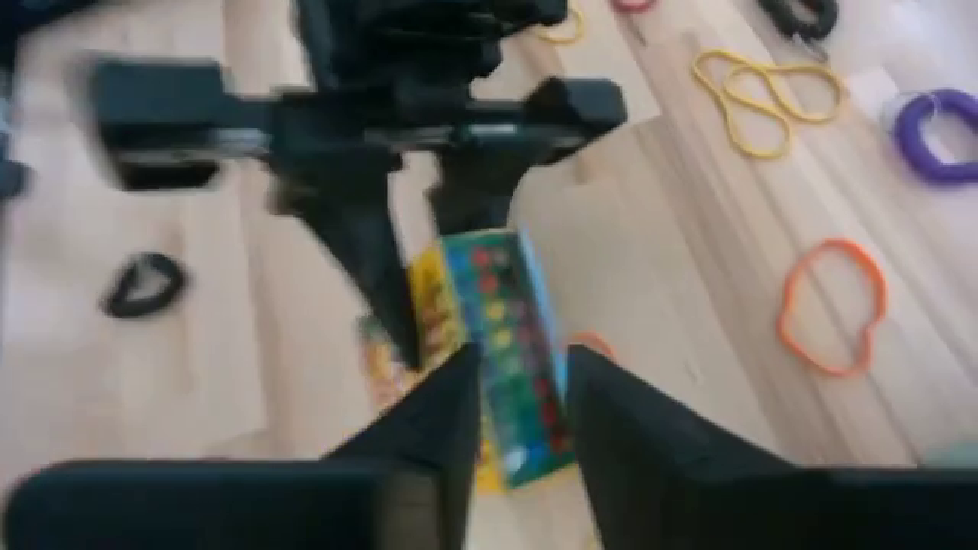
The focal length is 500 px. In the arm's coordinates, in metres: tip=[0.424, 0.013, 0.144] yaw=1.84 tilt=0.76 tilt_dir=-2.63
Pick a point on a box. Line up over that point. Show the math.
Box: pixel (492, 344)
Spot straight below the gripper: (546, 383)
Offset right in the image ≈ -0.014 m
Offset up in the image ≈ 0.010 m
Image right, in the arm's axes = (cos(yaw), sin(yaw)) = (cos(1.84), sin(1.84)) = (-0.266, 0.964)
Image up, in the arm's axes = (-sin(yaw), cos(yaw)) = (-0.964, -0.266)
Move = offset right × image right + offset up × image up = -0.014 × (-0.266, 0.964) + 0.010 × (-0.964, -0.266) = (-0.006, -0.016) m
New position = tip + move = (0.424, 0.013) + (-0.006, -0.016) = (0.418, -0.003) m
Length of the move = √((-0.006)² + (-0.016)²) = 0.017 m
Lined up before moving (within 0.02 m)? 0.017 < 0.02, so yes
